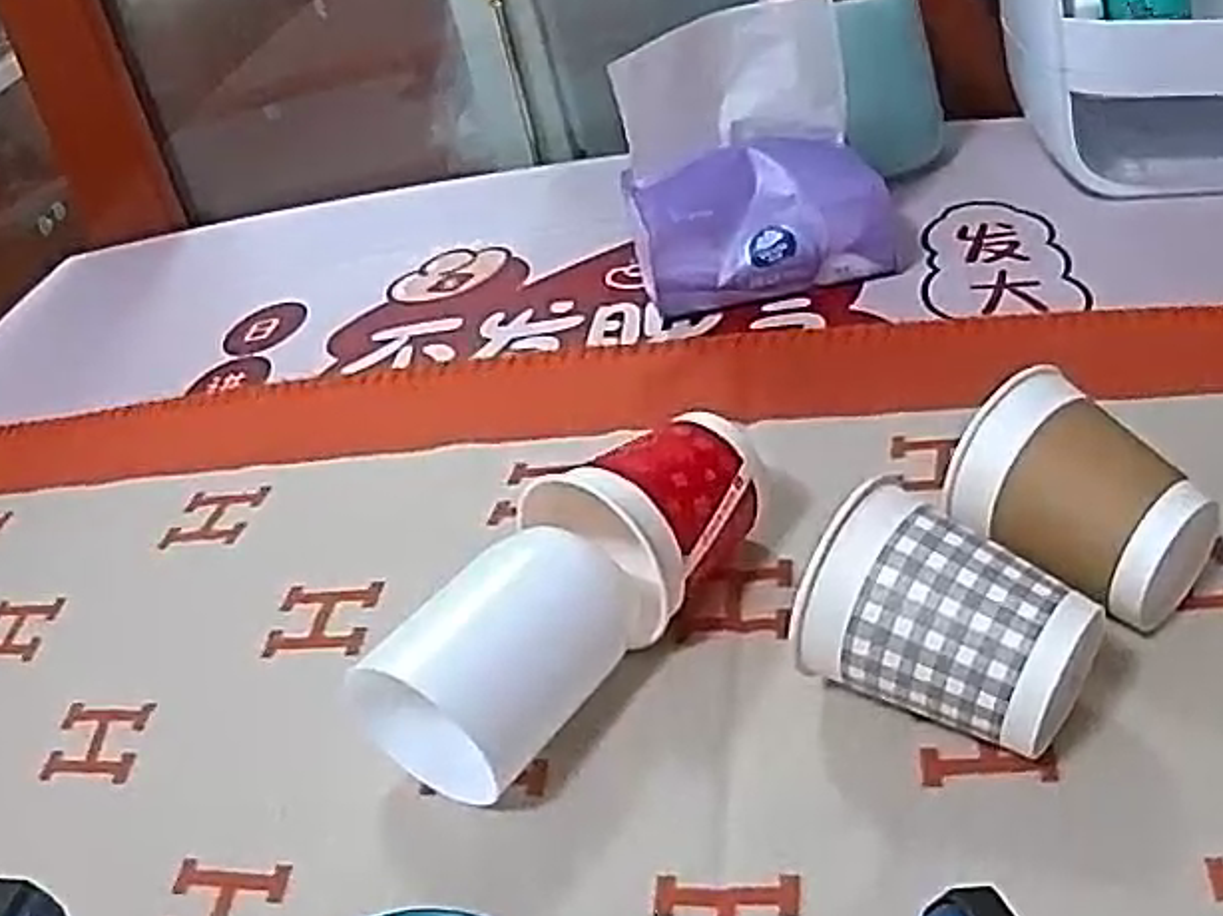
Q: Thinking about the actual objects, which is larger, the white cup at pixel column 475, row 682 or the purple tissue pack?
A: the purple tissue pack
Q: To drag the white cup across to the purple tissue pack, does it go up or down in the image?
A: up
Q: Which side of the image would the white cup move toward on its way to the purple tissue pack, the left or the right?
A: right
Q: If the purple tissue pack is the reference, is the white cup farther from the camera or closer?
A: closer
